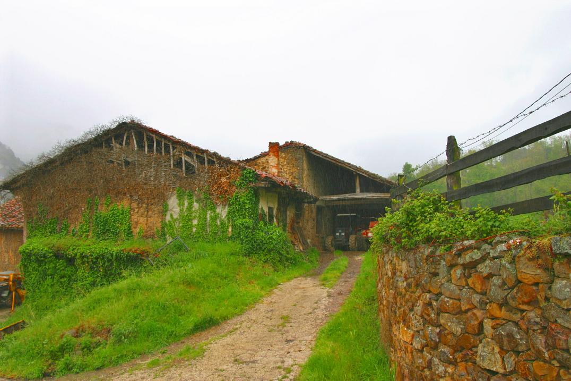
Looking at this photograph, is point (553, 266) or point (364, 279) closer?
point (553, 266)

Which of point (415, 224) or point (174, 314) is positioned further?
point (174, 314)

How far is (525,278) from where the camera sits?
273 cm

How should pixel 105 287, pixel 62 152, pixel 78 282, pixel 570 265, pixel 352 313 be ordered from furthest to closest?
pixel 62 152, pixel 78 282, pixel 105 287, pixel 352 313, pixel 570 265

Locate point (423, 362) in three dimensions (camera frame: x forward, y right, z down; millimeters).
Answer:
(4055, 1525, 1891)

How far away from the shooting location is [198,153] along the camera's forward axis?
14.8m

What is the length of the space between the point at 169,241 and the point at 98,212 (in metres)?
3.94

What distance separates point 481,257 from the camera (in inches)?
127

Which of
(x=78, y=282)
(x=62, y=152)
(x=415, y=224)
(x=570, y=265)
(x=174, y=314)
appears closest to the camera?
(x=570, y=265)

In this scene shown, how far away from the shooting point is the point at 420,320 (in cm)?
424

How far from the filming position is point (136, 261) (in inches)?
503

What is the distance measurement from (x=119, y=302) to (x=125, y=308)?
49 centimetres

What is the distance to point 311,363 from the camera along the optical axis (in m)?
5.68

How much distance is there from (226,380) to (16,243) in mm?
18119

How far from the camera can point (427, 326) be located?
4.06m

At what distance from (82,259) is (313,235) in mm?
11153

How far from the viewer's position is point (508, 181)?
11.4 ft

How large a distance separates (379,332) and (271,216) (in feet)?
31.7

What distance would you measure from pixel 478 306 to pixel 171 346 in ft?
21.2

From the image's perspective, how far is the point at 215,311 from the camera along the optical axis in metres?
8.94

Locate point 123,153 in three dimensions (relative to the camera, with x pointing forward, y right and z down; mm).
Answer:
(15703, -6902, -1587)

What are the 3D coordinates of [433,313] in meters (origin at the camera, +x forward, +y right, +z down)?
(3.95, 1.59, 1.32)

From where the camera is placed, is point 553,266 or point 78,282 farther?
point 78,282
